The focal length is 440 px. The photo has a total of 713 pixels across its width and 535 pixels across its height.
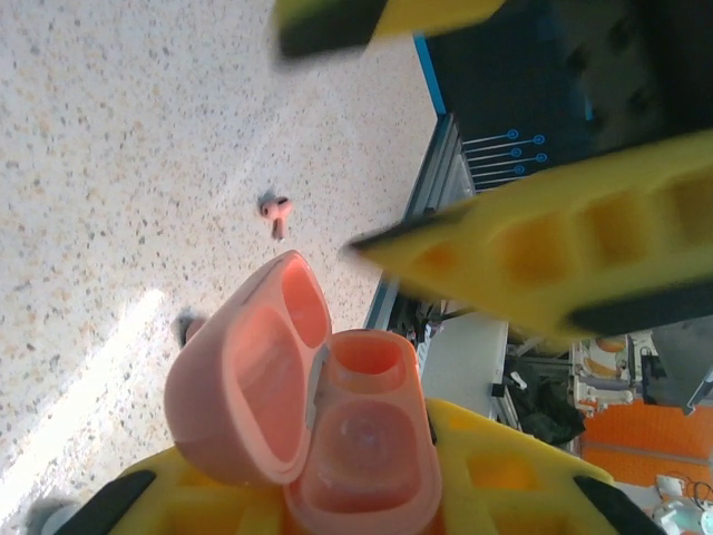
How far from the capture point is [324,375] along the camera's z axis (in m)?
0.080

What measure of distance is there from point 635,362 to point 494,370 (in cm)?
281.6

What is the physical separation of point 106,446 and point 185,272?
9.7 centimetres

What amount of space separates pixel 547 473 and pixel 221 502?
0.151ft

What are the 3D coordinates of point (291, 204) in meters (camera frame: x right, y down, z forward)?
(-0.048, -0.046, 0.318)

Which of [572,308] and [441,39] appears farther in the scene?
[441,39]

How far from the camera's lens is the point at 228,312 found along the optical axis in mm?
63

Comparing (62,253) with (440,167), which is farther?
(440,167)

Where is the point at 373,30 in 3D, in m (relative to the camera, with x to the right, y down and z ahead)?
(0.003, -0.045, 0.081)

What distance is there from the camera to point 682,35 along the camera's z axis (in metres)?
0.089

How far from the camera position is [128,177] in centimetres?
22.4

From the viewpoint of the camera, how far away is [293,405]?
0.066 metres

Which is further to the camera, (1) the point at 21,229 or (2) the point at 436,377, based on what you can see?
(2) the point at 436,377

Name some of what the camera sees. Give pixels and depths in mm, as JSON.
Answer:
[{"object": "salmon-pink charging case", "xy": [368, 447], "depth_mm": 66}]

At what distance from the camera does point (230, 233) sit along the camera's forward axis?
28.4 cm

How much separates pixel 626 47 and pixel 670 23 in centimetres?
1.0

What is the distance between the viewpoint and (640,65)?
0.325 feet

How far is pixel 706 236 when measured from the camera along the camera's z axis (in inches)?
2.38
